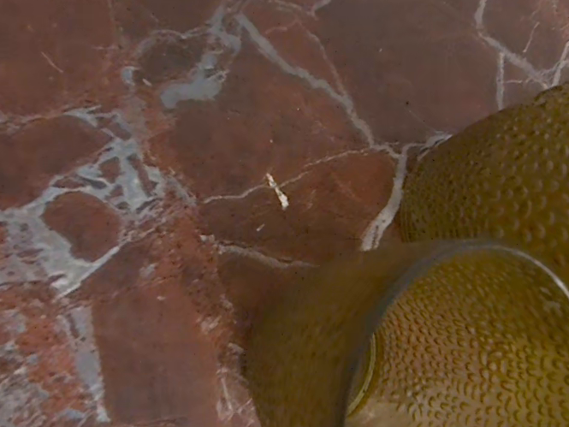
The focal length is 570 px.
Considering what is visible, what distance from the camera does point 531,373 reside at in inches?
5.73

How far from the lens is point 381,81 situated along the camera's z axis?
20.5 cm

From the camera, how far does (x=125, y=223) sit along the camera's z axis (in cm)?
16.8

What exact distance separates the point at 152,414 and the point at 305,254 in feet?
0.213

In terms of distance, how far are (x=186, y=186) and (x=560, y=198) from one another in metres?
0.103

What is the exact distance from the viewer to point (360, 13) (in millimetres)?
202

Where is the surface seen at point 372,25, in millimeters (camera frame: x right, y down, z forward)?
(32, -63, 204)

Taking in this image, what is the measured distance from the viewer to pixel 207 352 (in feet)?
0.579

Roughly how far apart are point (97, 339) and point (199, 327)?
0.029 m

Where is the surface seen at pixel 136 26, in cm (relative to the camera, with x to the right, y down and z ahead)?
(-4.3, -5.1, 17.1)

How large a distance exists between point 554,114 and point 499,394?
0.071 m

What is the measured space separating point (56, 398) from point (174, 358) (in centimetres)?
3.3

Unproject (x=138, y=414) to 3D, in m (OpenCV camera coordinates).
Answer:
(-0.041, 0.054, 0.168)

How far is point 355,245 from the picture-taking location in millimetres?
199

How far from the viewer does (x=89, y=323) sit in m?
0.163

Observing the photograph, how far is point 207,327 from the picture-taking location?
0.580 ft

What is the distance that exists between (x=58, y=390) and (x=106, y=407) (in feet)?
0.045

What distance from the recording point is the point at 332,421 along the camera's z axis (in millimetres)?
109
